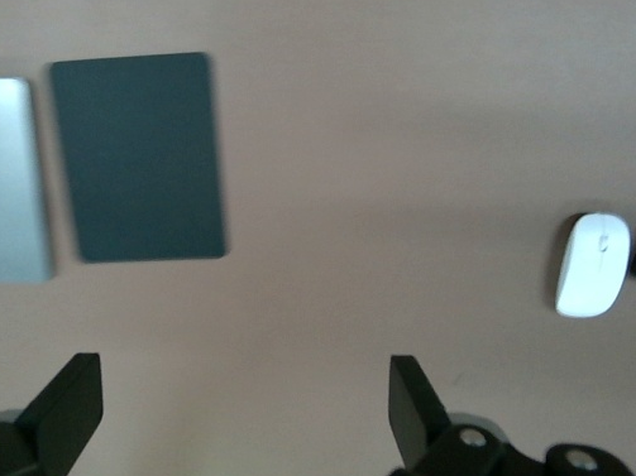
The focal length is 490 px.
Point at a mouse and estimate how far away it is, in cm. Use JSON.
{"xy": [598, 244], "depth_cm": 48.0}
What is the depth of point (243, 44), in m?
0.461
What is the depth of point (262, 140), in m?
0.483
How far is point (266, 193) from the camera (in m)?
0.496
